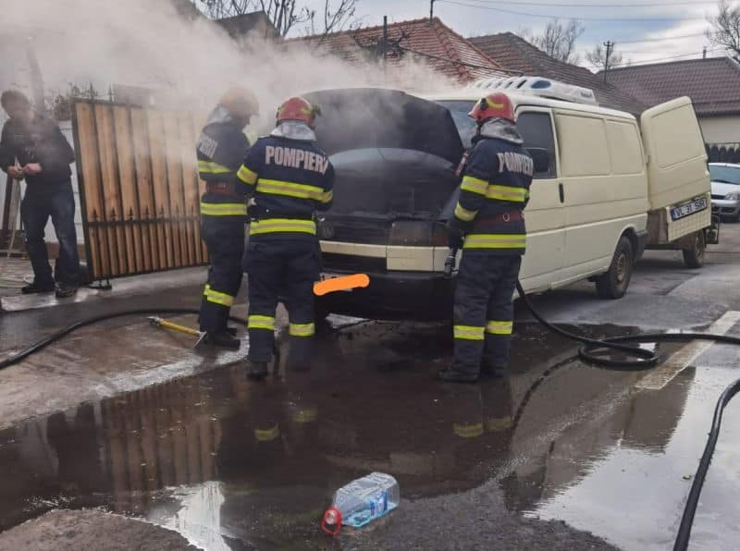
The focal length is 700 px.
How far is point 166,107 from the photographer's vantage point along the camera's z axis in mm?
8055

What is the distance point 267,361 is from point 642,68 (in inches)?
1587

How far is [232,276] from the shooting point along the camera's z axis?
18.1 ft

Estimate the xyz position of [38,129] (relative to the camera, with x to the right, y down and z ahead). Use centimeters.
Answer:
(-332, -146, 706)

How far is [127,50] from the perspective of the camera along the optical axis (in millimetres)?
5859

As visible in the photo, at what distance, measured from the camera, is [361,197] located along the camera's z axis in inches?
216

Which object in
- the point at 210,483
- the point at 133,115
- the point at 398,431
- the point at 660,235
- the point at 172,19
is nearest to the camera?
the point at 210,483

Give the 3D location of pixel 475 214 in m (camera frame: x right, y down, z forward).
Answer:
(0.72, -0.42, 4.79)

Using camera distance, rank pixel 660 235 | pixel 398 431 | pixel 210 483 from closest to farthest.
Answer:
pixel 210 483, pixel 398 431, pixel 660 235

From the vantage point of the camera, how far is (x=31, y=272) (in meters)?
8.90

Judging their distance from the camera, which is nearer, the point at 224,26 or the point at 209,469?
the point at 209,469

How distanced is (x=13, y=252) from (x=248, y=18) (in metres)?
4.95

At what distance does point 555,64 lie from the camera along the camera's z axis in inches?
942

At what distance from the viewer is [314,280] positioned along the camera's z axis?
16.3ft

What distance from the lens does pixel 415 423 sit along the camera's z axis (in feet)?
13.9

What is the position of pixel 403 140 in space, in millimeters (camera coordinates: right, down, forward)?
(267, -1073, 5578)

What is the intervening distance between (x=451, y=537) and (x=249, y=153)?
9.46 ft

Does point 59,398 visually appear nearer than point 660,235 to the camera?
Yes

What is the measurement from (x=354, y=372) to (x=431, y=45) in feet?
42.5

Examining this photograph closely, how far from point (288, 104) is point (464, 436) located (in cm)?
247

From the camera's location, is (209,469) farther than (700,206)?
No

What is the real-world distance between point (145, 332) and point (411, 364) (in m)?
2.37

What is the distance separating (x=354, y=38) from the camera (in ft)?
42.0
